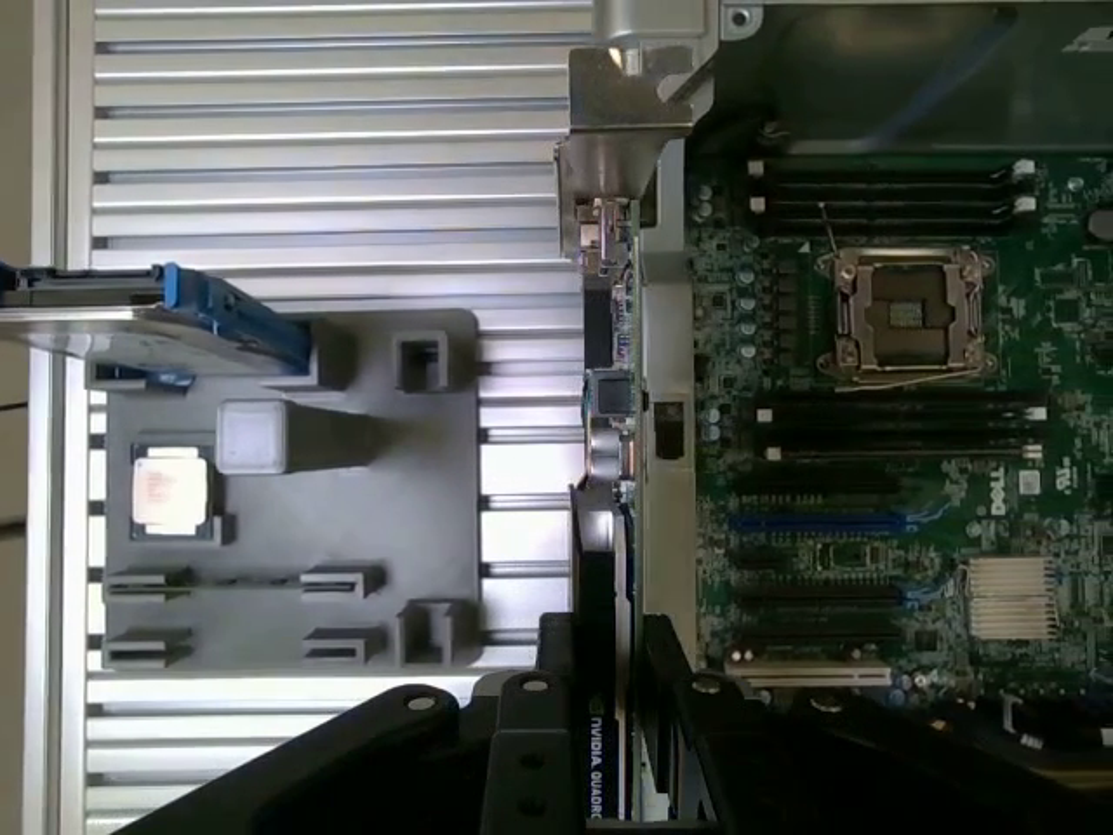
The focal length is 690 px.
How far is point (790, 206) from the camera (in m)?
0.383
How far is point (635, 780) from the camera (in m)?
0.147
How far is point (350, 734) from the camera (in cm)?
9.7
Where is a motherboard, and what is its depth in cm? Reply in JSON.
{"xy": [906, 312], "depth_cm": 38.0}
